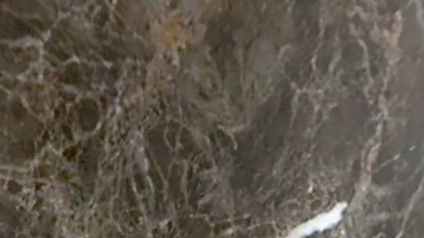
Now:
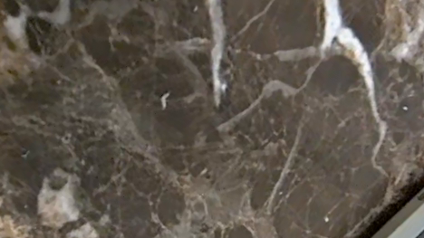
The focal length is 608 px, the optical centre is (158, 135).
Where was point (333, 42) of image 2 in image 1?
out of view
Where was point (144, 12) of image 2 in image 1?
out of view
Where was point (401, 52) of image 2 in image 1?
out of view
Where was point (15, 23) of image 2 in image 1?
out of view
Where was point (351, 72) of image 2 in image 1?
out of view
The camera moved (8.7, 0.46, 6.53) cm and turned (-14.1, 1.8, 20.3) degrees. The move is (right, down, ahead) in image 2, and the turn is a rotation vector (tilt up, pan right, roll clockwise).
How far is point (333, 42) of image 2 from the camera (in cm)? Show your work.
Same point in image 1: out of view, so can't triangulate
Estimated depth ≈ 19.9 cm
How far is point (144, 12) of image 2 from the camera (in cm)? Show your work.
Same point in image 1: out of view, so can't triangulate
Estimated depth ≈ 16.0 cm
